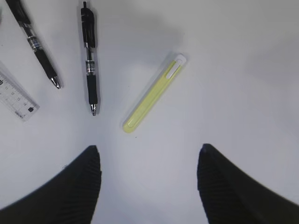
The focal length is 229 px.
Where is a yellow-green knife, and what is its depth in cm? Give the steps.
Position in the image: (154, 93)
Edge pixels: (125, 131), (183, 55)
Apparent size = √((183 − 125)² + (131 − 55)²) = 96 px
Real size ≈ 12.8 cm
Depth = focal length × real size ÷ apparent size = 229 × 12.8 ÷ 96 = 30.5 cm
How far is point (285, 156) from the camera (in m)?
0.33
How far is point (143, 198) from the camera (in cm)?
32.9
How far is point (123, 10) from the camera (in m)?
0.30
